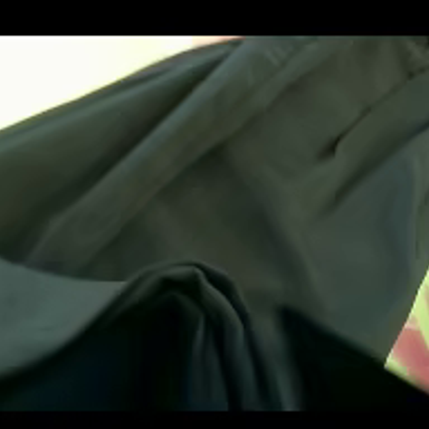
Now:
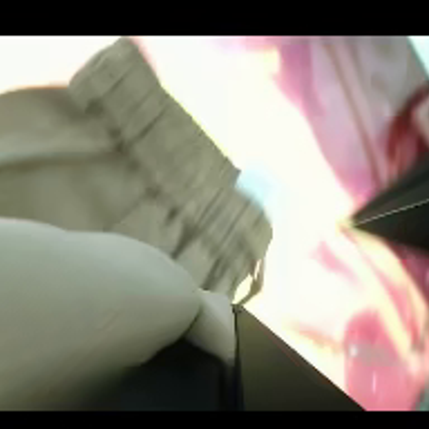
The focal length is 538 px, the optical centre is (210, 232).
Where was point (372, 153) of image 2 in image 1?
out of view
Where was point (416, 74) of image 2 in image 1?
out of view
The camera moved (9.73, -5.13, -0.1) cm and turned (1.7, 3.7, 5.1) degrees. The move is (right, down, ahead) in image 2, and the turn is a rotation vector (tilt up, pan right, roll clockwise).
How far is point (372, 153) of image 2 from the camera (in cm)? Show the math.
Match in image 1: out of view, so can't triangulate
Estimated depth: about 58.9 cm
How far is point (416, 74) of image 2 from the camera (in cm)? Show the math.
Match in image 1: out of view, so can't triangulate
Estimated depth: about 70.6 cm
